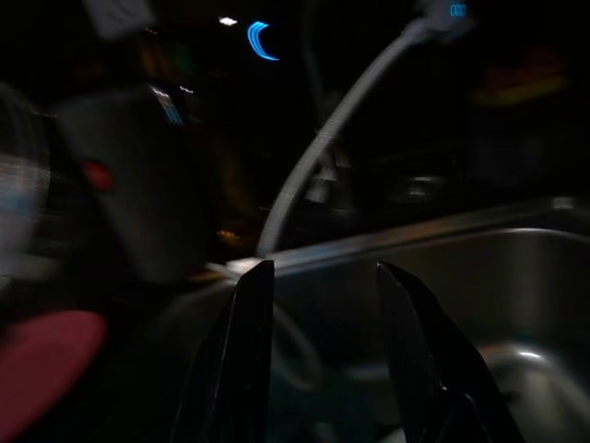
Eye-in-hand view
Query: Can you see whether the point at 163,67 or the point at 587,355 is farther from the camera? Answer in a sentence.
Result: As for the point at 163,67 and the point at 587,355, the farther away is the point at 163,67.
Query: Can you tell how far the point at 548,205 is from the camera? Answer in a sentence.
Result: The point at 548,205 is at a depth of 17.0 in.
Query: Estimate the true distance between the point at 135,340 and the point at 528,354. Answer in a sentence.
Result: A string stretched from the point at 135,340 to the point at 528,354 would measure 18.3 in.
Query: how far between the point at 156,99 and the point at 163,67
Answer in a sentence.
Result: In the real scene, the point at 156,99 and the point at 163,67 are separated by 3.4 in, point to point.
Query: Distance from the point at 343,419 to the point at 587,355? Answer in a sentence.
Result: The 3D distance between the point at 587,355 and the point at 343,419 comes to 10.8 in.
